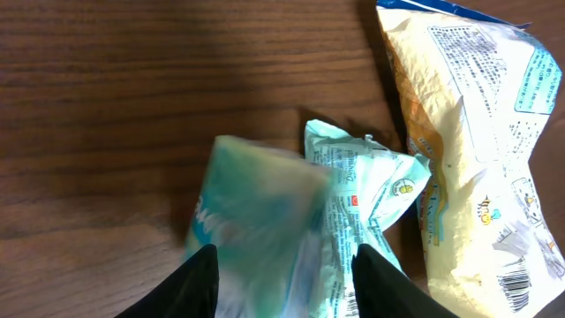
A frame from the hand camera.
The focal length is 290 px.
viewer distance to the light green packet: 152 millimetres
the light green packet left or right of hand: right
